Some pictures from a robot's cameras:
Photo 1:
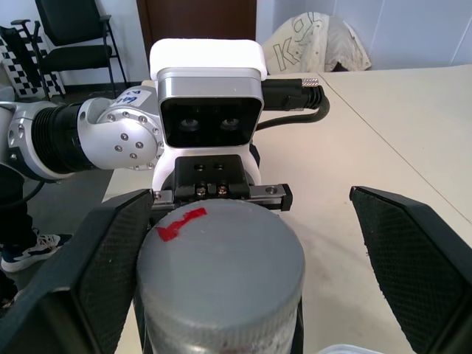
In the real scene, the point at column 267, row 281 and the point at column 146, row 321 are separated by 3.3 centimetres, point to point.
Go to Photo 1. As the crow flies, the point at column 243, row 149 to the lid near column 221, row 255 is 8.8 centimetres.
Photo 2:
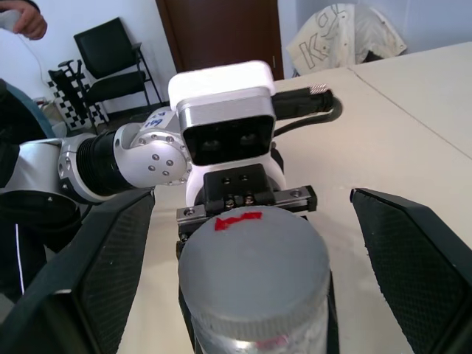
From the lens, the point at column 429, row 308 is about 6.4 centimetres away.
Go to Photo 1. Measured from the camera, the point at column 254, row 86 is 11.5 centimetres away.
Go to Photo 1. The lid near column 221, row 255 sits 7.7 centimetres from the camera.
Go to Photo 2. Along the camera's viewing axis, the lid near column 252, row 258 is 8.3 centimetres out.
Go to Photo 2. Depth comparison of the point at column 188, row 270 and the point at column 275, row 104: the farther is the point at column 275, row 104.
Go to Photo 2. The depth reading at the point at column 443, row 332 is 6.1 centimetres.
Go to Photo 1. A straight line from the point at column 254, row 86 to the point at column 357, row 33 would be 125.8 centimetres long.
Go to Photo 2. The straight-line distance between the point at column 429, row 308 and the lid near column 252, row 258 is 4.3 centimetres.
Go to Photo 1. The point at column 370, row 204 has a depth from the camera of 9.0 centimetres.
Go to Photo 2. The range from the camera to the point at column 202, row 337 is 8.2 centimetres.
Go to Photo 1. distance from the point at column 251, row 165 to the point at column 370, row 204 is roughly 8.3 centimetres
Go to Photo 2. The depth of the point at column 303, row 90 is 14.0 centimetres.
